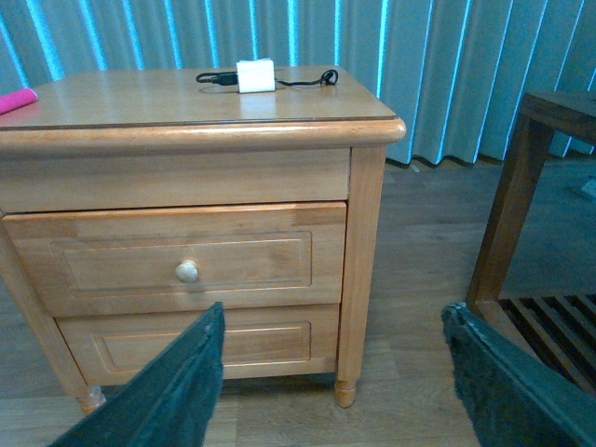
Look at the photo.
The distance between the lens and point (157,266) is 0.44 m.
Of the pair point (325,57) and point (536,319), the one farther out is point (325,57).
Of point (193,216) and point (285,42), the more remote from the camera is point (285,42).
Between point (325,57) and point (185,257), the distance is 1.31 m.
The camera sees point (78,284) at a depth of 0.44 m.
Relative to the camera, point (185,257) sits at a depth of 0.44 m.
